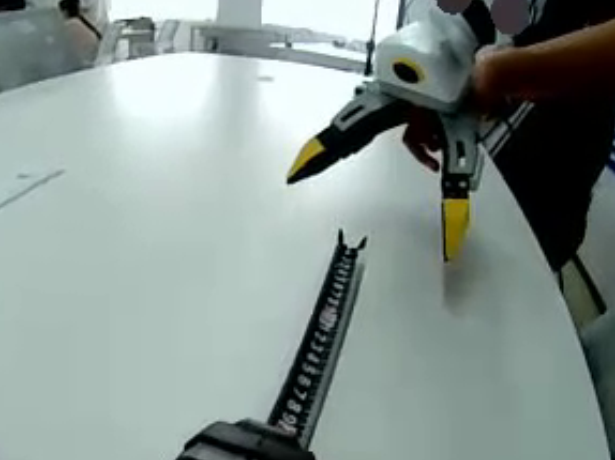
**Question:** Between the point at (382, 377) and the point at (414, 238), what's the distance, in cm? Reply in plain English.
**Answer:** The actual distance between the point at (382, 377) and the point at (414, 238) is close to 21.0 cm.

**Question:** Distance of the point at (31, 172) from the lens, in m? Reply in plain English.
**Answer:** From where the picture was taken, the point at (31, 172) is about 0.473 m away.

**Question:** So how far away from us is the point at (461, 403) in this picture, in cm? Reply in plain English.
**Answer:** The point at (461, 403) has a depth from the camera of 25.8 cm.

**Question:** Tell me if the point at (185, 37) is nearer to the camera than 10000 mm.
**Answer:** yes

